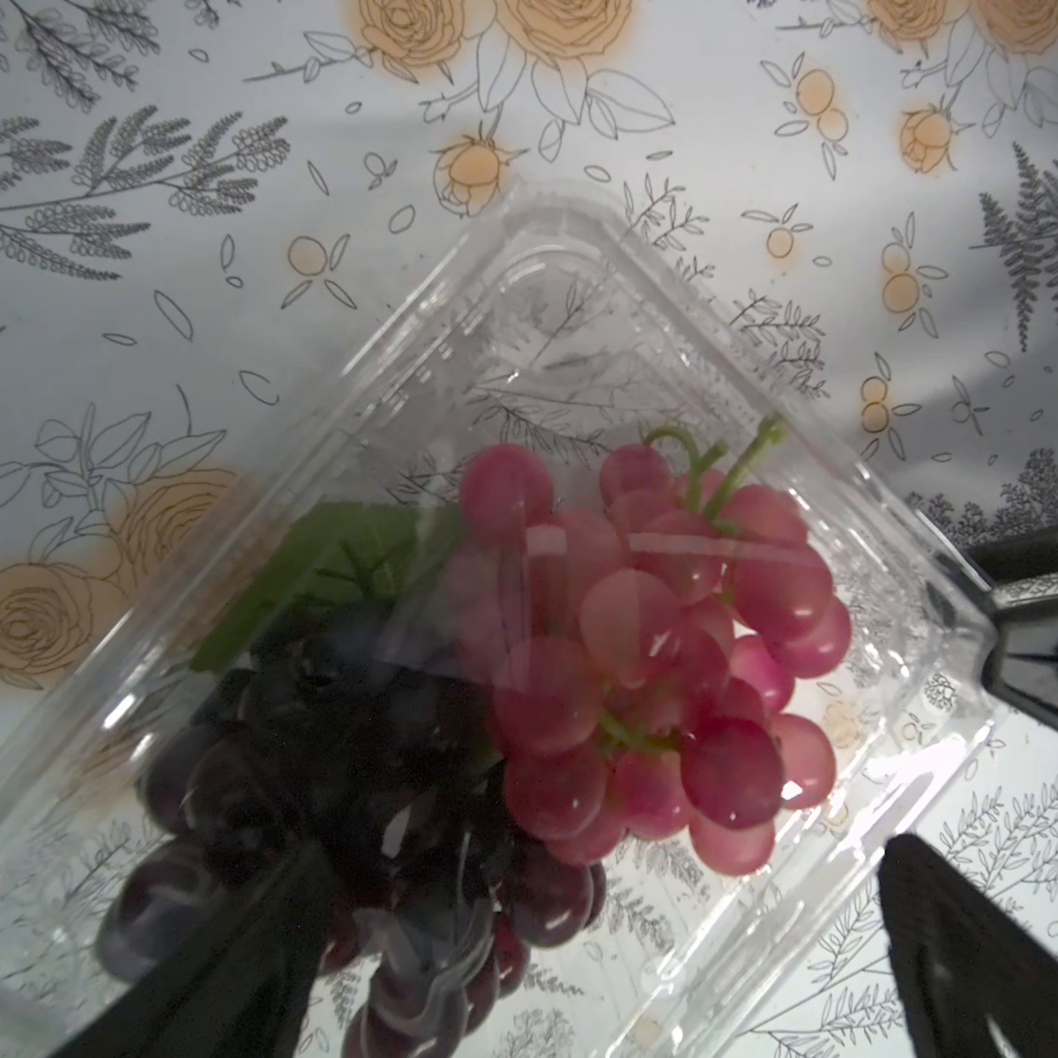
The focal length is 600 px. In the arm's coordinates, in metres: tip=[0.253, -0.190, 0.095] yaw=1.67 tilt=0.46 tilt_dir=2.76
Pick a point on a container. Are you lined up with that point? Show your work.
Container: at (549, 346)
Spot straight below the gripper: (535, 691)
Gap right in the image ≈ 0.004 m
Gap up in the image ≈ 0.092 m
Image right, in the arm's axes = (cos(yaw), sin(yaw)) = (cos(1.67), sin(1.67)) = (-0.099, 0.995)
Image up, in the arm's axes = (-sin(yaw), cos(yaw)) = (-0.995, -0.099)
Move = gap right × image right + gap up × image up = 0.004 × (-0.099, 0.995) + 0.092 × (-0.995, -0.099) = (-0.092, -0.005) m
New position = tip + move = (0.253, -0.190) + (-0.092, -0.005) = (0.161, -0.195) m
Distance to move = √((-0.092)² + (-0.005)²) = 0.092 m
Lined up (within 0.02 m)? 0.092 ≥ 0.02, so no
